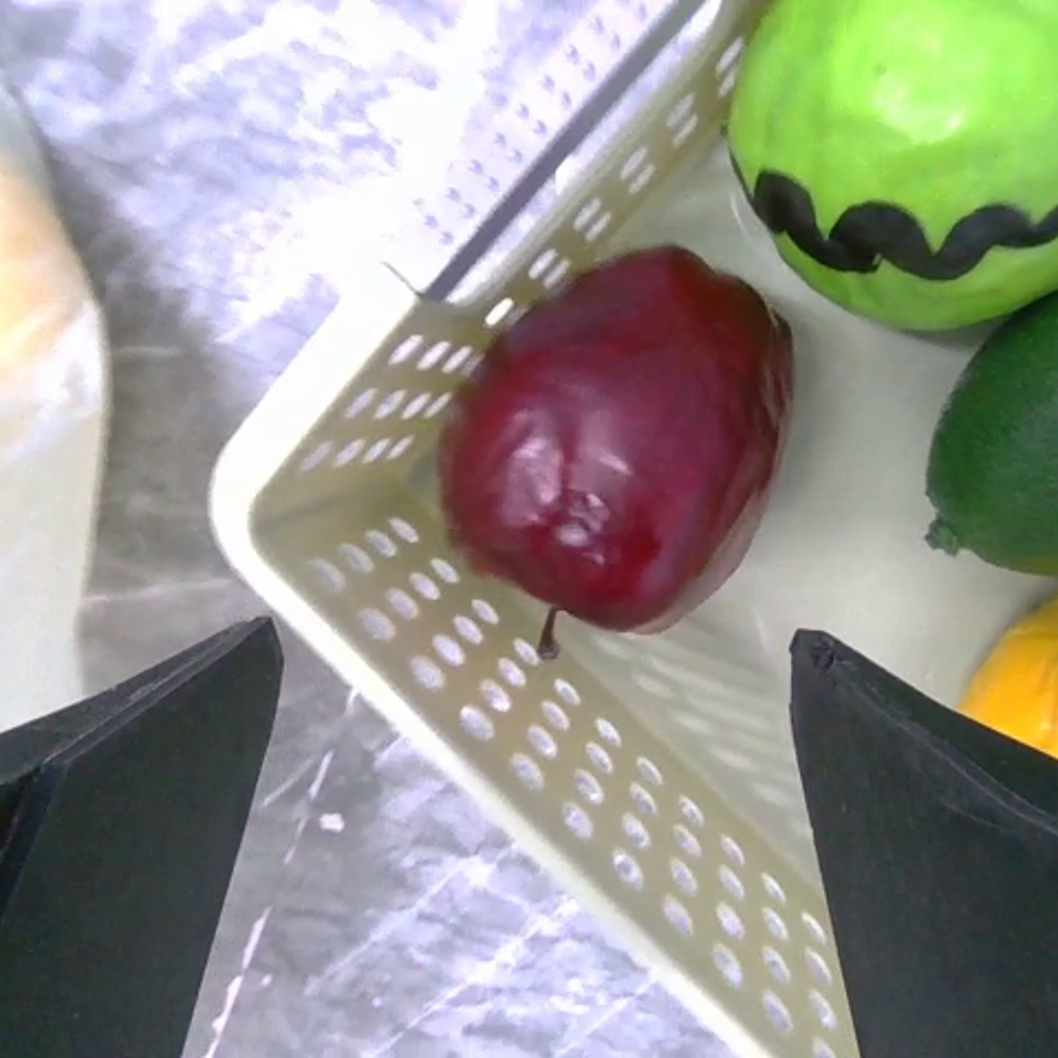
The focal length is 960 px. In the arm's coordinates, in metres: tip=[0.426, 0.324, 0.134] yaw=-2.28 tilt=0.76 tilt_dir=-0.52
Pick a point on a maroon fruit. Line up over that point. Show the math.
Maroon fruit: pixel (607, 450)
Going straight down, the gripper lands at: (581, 583)
Error right in the image ≈ 0.005 m
Error up in the image ≈ 0.028 m
Image right, in the arm's axes = (cos(yaw), sin(yaw)) = (cos(-2.28), sin(-2.28)) = (-0.651, -0.759)
Image up, in the arm's axes = (-sin(yaw), cos(yaw)) = (0.759, -0.651)
Move = error right × image right + error up × image up = 0.005 × (-0.651, -0.759) + 0.028 × (0.759, -0.651) = (0.018, -0.022) m
New position = tip + move = (0.426, 0.324) + (0.018, -0.022) = (0.444, 0.302) m
Distance to move = √(0.018² + (-0.022)²) = 0.028 m
Lined up to begin with (within 0.02 m)? 0.028 ≥ 0.02, so no
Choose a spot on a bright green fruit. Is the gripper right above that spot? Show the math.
Bright green fruit: pixel (953, 126)
Going straight down, the gripper lands at: (581, 583)
Error right in the image ≈ 0.066 m
Error up in the image ≈ 0.083 m
Image right, in the arm's axes = (cos(yaw), sin(yaw)) = (cos(-2.28), sin(-2.28)) = (-0.651, -0.759)
Image up, in the arm's axes = (-sin(yaw), cos(yaw)) = (0.759, -0.651)
Move = error right × image right + error up × image up = 0.066 × (-0.651, -0.759) + 0.083 × (0.759, -0.651) = (0.020, -0.104) m
New position = tip + move = (0.426, 0.324) + (0.020, -0.104) = (0.446, 0.220) m
Distance to move = √(0.020² + (-0.104)²) = 0.106 m
Lined up (within 0.02 m)? 0.106 ≥ 0.02, so no
